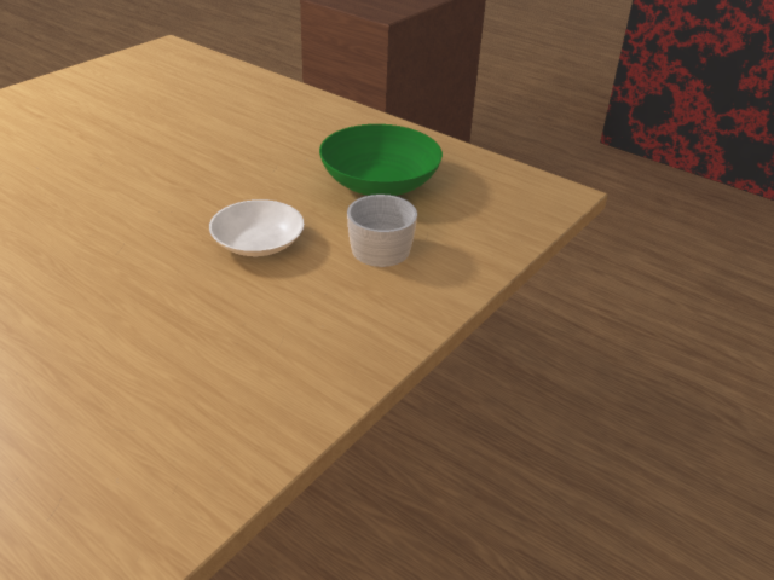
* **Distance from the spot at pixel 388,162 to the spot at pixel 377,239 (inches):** 11.5 inches
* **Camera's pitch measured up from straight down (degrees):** 52°
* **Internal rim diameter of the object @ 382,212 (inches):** 3.4 inches
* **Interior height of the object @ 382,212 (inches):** 2.3 inches
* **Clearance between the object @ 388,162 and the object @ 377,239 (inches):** 1.8 inches
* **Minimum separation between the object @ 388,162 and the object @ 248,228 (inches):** 3.6 inches
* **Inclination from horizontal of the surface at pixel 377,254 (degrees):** 82°
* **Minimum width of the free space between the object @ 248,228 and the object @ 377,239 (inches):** 2.4 inches
